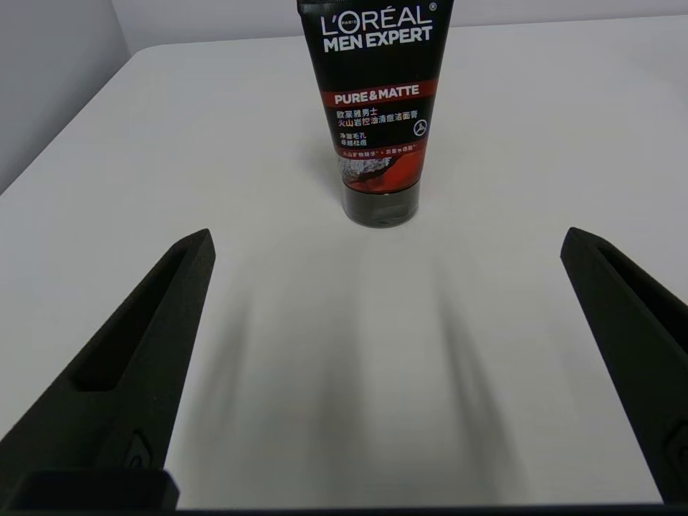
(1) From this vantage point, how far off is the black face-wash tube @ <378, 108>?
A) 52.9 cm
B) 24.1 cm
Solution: B) 24.1 cm
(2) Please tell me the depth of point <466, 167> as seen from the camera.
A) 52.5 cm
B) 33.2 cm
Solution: B) 33.2 cm
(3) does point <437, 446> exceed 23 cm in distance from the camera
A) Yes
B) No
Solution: B) No
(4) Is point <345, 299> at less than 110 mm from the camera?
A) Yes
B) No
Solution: B) No
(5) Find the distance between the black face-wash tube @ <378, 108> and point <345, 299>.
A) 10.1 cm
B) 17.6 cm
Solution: A) 10.1 cm
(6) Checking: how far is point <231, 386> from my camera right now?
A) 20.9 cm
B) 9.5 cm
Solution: A) 20.9 cm
